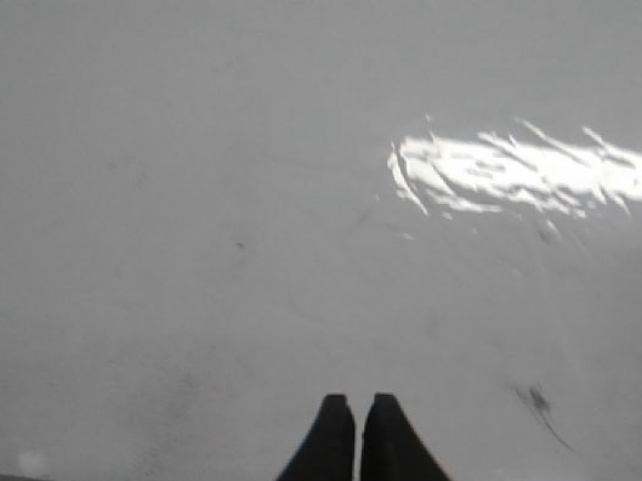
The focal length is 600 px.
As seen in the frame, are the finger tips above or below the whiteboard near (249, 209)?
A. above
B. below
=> B
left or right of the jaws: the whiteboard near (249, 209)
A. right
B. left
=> B
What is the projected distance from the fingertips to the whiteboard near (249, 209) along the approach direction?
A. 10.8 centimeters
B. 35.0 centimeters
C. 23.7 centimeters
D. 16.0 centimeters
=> D
